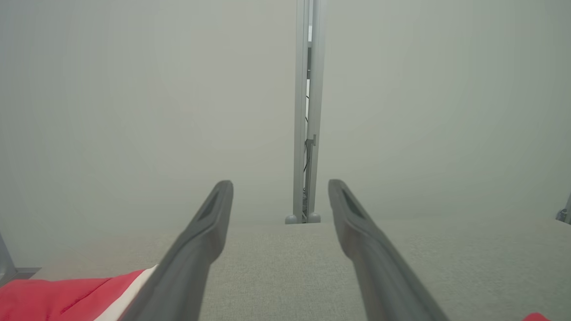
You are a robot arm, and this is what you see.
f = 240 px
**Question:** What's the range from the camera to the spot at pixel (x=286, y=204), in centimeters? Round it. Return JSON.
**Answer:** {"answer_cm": 74}

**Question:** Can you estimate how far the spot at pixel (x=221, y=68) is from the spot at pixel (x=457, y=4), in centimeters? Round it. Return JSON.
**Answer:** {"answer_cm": 64}

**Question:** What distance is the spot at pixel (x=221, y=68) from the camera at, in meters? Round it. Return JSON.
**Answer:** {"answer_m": 0.62}

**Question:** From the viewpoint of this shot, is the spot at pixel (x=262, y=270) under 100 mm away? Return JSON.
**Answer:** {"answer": false}

